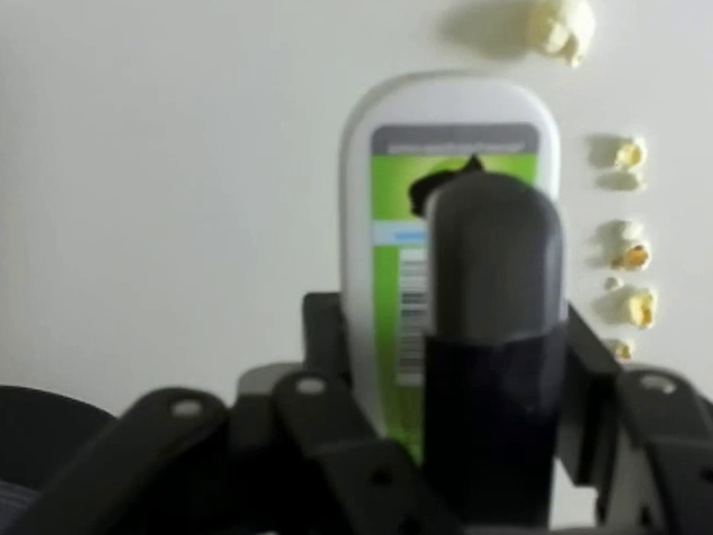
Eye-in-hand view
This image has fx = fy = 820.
point (331, 417) z-depth: 11.8 cm.
depth to point (74, 495): 9.8 cm.
camera depth of point (605, 197): 24.4 cm.
point (222, 250) z-depth: 24.8 cm.
point (103, 60) depth beyond point (362, 296): 7.9 cm.
point (472, 334) depth: 12.5 cm.
point (605, 197) distance from point (472, 334): 13.3 cm.
